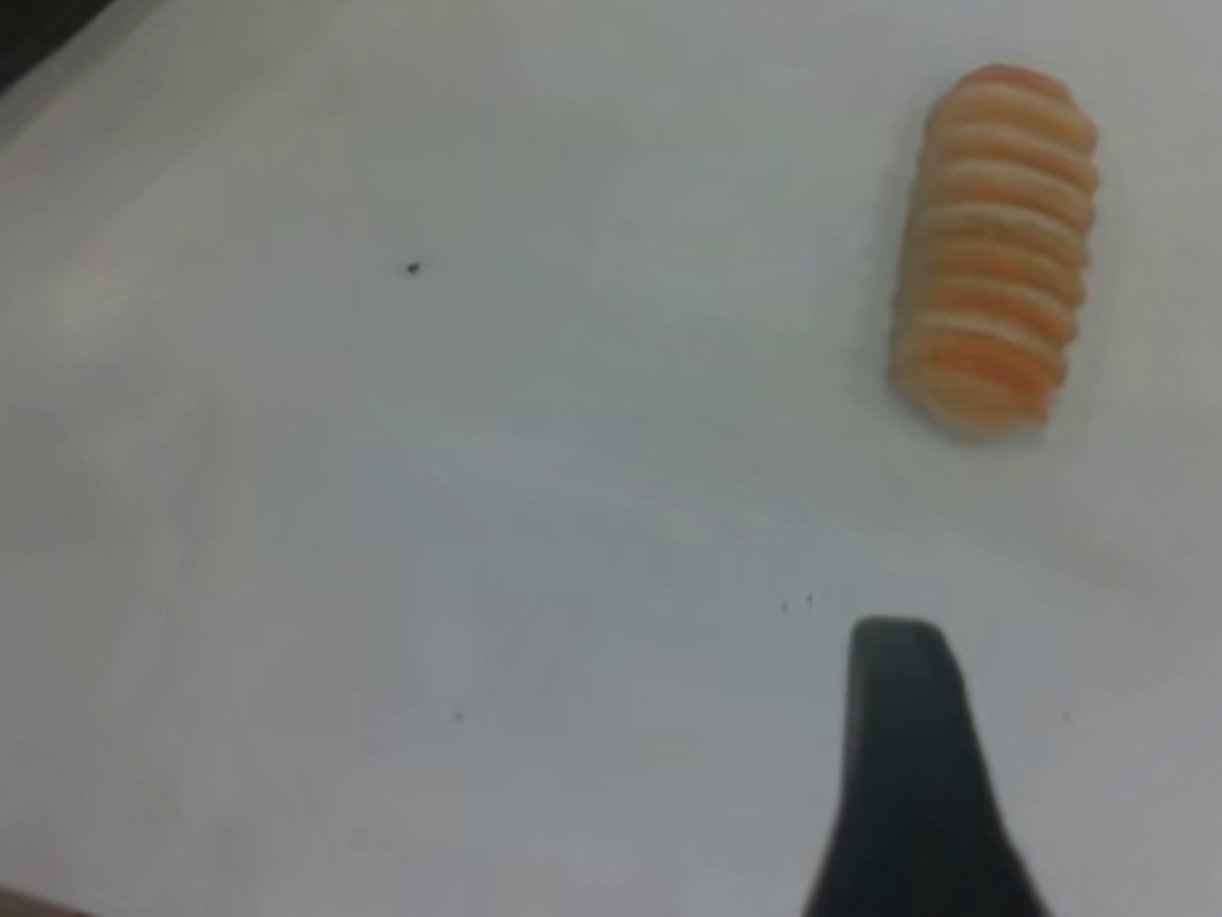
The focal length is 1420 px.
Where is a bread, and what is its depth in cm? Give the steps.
Location: (990, 294)
Edges: (906, 236), (1084, 265)
Span in the image = √((1084 − 906)² + (265 − 236)²) = 180 px
True span ≈ 6.1 cm
Depth = focal length × true span ÷ span in the image = 1420 × 6.1 ÷ 180 = 48.1 cm
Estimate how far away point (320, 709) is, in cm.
46.5
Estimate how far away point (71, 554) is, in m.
0.494
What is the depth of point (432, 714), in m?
0.463
